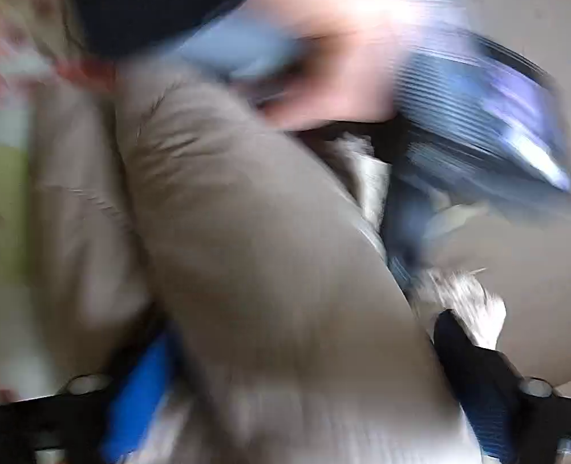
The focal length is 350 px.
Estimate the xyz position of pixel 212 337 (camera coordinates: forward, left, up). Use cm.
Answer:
(9.0, 2.0, -2.8)

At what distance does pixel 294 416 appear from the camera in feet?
0.252

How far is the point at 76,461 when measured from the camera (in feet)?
0.155

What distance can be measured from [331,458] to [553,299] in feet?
4.307

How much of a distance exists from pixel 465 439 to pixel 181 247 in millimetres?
99

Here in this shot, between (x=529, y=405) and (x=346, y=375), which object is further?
(x=346, y=375)

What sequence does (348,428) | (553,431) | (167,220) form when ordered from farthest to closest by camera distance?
(167,220) → (348,428) → (553,431)

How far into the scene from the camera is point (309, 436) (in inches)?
2.88

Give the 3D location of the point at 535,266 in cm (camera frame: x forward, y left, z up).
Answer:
(101.4, -88.1, -12.8)

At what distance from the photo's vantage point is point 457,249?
114.5cm

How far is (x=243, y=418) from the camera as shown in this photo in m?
0.078

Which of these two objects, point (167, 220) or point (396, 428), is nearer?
point (396, 428)

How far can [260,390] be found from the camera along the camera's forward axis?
8.2 cm

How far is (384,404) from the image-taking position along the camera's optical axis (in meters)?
0.079

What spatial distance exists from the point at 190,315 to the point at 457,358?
7.4 centimetres

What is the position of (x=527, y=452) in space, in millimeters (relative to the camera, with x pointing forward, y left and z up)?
(45, -45, -43)

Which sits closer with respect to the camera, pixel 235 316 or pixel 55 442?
pixel 55 442

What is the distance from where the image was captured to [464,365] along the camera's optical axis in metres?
0.080

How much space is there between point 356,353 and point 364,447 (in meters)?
0.025

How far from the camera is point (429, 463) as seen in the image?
0.231 ft

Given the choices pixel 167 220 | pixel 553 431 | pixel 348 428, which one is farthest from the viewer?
pixel 167 220

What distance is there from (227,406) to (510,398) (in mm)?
69

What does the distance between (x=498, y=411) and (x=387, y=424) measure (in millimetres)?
28
